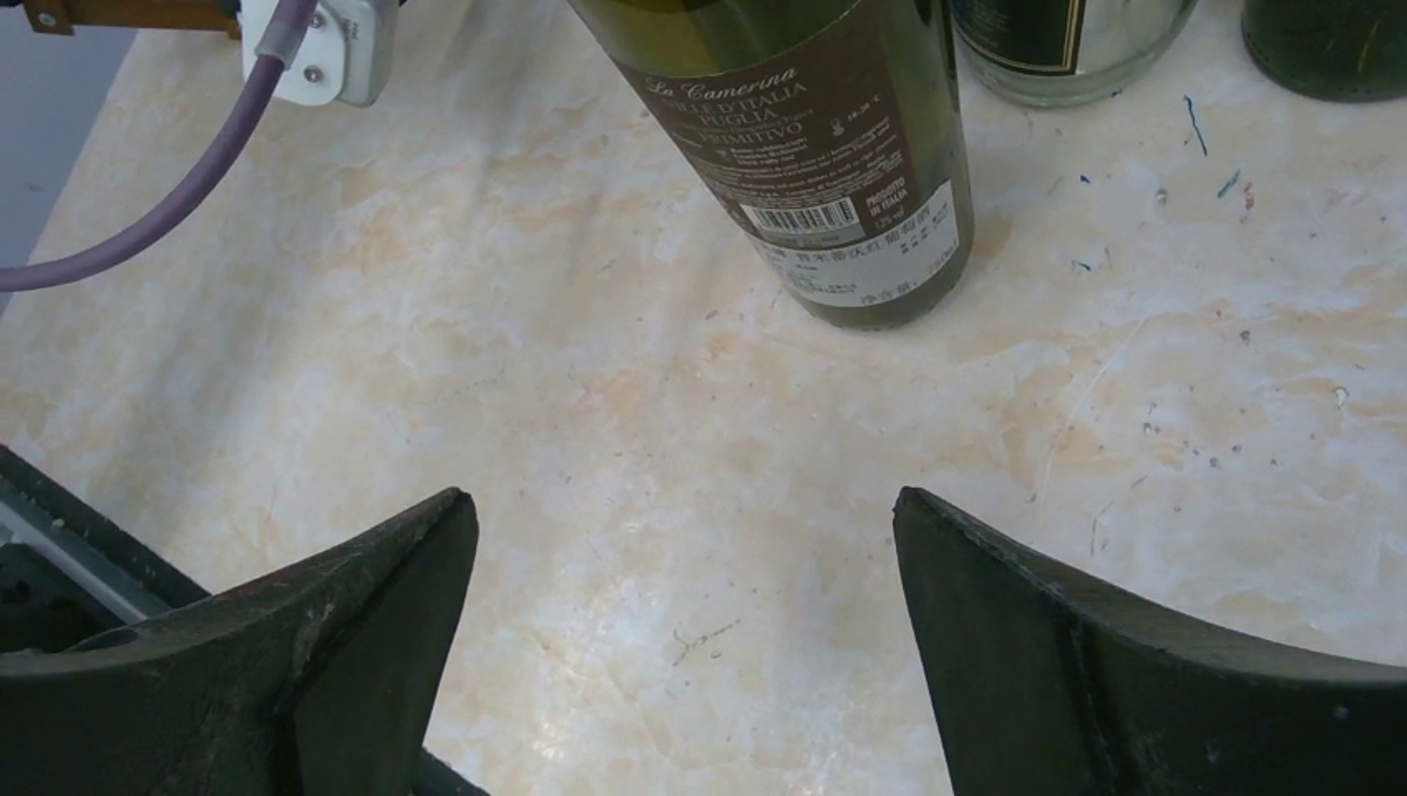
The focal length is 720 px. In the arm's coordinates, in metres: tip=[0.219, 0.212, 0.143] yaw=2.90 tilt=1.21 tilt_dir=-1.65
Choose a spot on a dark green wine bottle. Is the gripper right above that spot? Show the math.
Dark green wine bottle: pixel (1326, 45)
Where the gripper would land: (830, 559)
Gap right in the image ≈ 0.170 m
Gap up in the image ≈ 0.145 m
Image right, in the arm's axes = (cos(yaw), sin(yaw)) = (cos(2.90), sin(2.90)) = (-0.971, 0.239)
Image up, in the arm's axes = (-sin(yaw), cos(yaw)) = (-0.239, -0.971)
Move = gap right * image right + gap up * image up = 0.170 * (-0.971, 0.239) + 0.145 * (-0.239, -0.971) = (-0.200, -0.100) m
Target = tip + move = (0.219, 0.212) + (-0.200, -0.100) = (0.019, 0.112) m
Distance to move = sqrt((-0.200)^2 + (-0.100)^2) = 0.224 m
Lined up (within 0.02 m)? 0.224 >= 0.02, so no
